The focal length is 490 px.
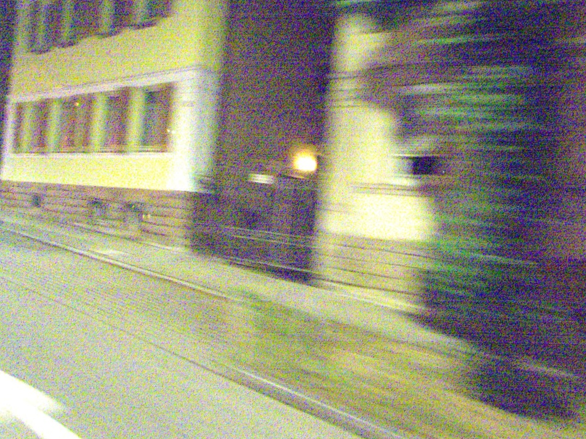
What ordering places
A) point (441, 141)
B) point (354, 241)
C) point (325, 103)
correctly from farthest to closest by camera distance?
point (325, 103) > point (354, 241) > point (441, 141)

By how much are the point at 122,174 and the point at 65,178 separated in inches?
108

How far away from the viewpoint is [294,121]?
13.6m

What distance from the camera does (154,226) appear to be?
1163 centimetres

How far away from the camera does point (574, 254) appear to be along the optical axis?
239 inches

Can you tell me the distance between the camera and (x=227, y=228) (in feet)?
33.9

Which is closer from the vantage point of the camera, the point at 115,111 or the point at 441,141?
the point at 441,141

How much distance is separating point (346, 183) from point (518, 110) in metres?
4.84

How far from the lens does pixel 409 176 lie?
8732 millimetres

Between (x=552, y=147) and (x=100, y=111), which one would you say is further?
(x=100, y=111)

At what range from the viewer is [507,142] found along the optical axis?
11.5 feet

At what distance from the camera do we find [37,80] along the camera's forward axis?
52.0ft

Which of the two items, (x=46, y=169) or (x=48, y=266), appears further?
(x=46, y=169)

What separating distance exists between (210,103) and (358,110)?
4.30 m

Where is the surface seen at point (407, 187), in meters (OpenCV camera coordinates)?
(1.83, -0.50, 7.77)

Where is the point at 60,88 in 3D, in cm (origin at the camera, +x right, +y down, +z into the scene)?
(-668, -365, 1485)

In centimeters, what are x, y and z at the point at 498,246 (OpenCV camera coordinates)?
(156, 20, 362)

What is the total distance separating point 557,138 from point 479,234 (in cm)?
89

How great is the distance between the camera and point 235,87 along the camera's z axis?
468 inches

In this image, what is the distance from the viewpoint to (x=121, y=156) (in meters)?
12.7

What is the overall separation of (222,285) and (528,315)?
5.53 meters

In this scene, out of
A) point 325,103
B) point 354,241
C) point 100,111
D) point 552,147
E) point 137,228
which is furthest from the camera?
point 325,103

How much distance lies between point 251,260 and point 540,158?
810 centimetres
